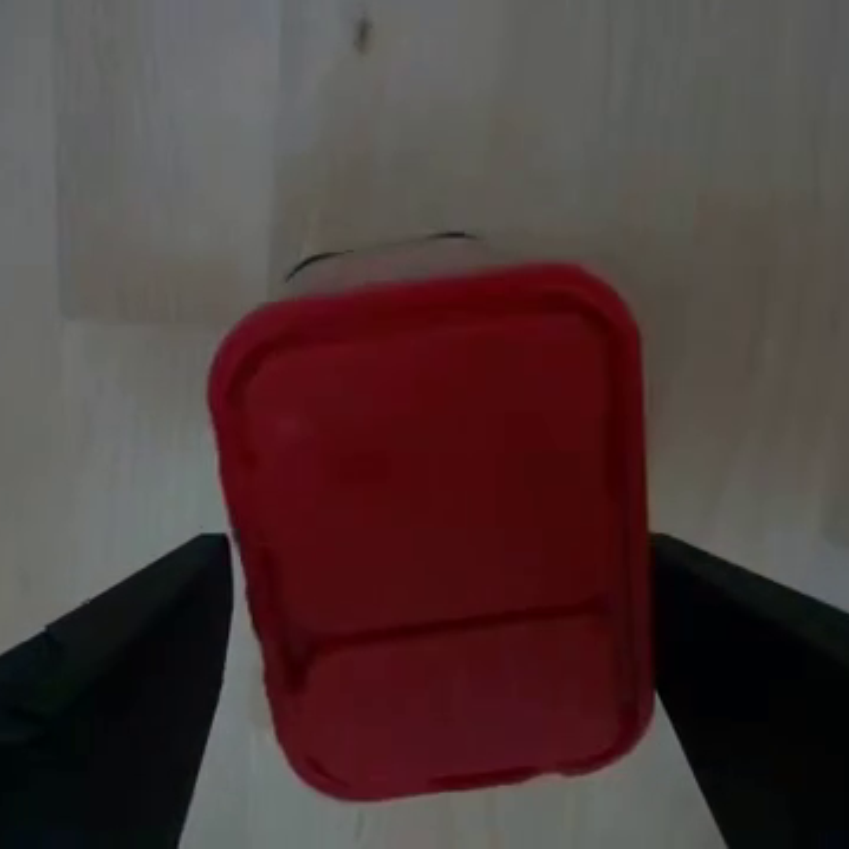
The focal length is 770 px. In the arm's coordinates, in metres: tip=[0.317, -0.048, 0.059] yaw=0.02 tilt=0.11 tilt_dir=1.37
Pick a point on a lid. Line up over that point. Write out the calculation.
Lid: pixel (430, 399)
Where the gripper would land: (432, 555)
Offset right in the picture ~ -0.003 m
Offset up in the picture ~ 0.028 m
Picture right, in the arm's axes = (cos(yaw), sin(yaw)) = (cos(0.02), sin(0.02)) = (1.000, 0.020)
Picture up, in the arm's axes = (-sin(yaw), cos(yaw)) = (-0.020, 1.000)
Move = offset right * picture right + offset up * picture up = -0.003 * (1.000, 0.020) + 0.028 * (-0.020, 1.000) = (-0.004, 0.028) m
Goal = tip + move = (0.317, -0.048) + (-0.004, 0.028) = (0.313, -0.020) m
Length of the move = sqrt((-0.004)**2 + 0.028**2) = 0.028 m
Lined up already (within 0.02 m)? 0.028 >= 0.02, so no
